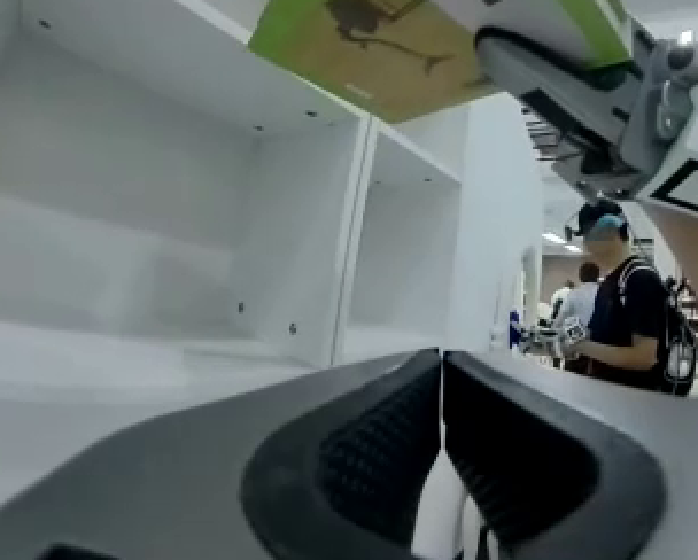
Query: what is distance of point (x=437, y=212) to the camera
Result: 638 millimetres
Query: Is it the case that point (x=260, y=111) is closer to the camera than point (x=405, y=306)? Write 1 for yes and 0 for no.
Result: 1
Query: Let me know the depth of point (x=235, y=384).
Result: 344 millimetres
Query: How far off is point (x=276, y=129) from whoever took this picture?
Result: 489 millimetres
